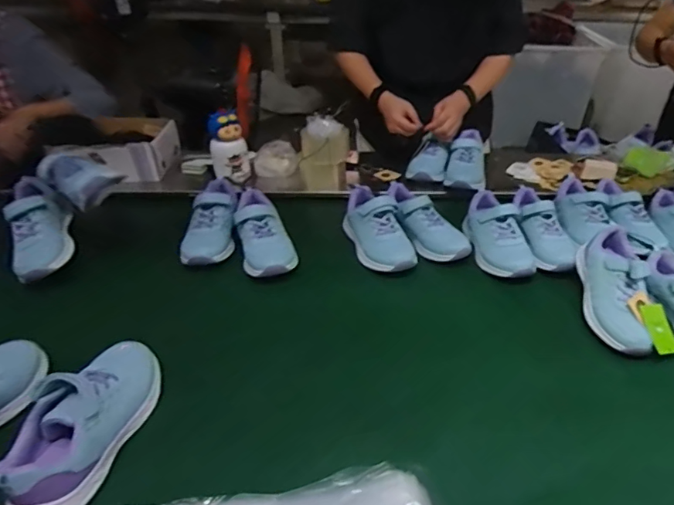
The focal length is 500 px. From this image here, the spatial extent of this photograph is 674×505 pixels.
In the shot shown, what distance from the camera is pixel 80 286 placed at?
3.218ft

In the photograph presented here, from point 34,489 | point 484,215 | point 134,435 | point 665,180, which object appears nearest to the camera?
point 34,489

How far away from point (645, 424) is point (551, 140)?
1.097m

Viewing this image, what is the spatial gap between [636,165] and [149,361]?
1.160m

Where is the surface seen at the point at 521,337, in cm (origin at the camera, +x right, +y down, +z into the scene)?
(28.6, 13.1, 73.6)

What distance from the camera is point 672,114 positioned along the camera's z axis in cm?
148.2

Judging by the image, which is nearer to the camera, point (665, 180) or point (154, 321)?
point (154, 321)

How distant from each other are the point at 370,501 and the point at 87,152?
1018mm

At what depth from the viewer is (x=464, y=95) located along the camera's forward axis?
3.805 feet

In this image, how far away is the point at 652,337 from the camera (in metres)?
0.680

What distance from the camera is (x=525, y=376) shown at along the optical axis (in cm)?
67.8

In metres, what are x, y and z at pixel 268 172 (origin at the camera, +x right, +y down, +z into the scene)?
(-0.157, -0.192, 1.261)

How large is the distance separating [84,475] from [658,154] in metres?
1.344

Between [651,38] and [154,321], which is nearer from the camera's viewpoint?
[154,321]

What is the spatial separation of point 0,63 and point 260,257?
1.028 m

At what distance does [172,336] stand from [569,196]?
840 mm

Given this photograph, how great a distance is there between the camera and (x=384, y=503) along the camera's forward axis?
1.685ft

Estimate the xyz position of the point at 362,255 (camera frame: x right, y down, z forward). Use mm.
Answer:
(52, 7, 947)

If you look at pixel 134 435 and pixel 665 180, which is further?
pixel 665 180

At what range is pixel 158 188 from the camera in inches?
50.92

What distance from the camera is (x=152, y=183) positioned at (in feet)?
4.194

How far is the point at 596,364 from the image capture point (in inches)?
26.97

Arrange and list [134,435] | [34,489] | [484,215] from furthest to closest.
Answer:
[484,215] > [134,435] > [34,489]
